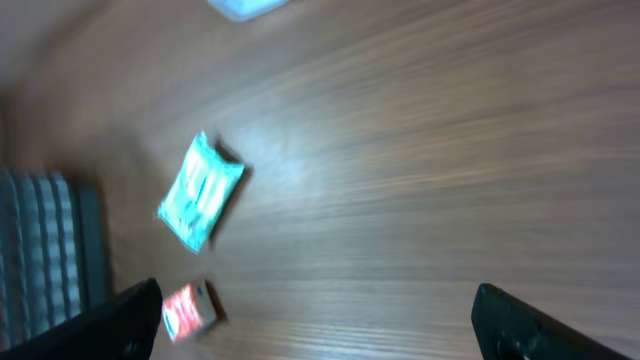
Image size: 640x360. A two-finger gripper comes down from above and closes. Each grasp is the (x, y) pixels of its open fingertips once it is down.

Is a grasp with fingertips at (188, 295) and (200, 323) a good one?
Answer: No

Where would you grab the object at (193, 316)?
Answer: [[184, 284], [204, 335]]

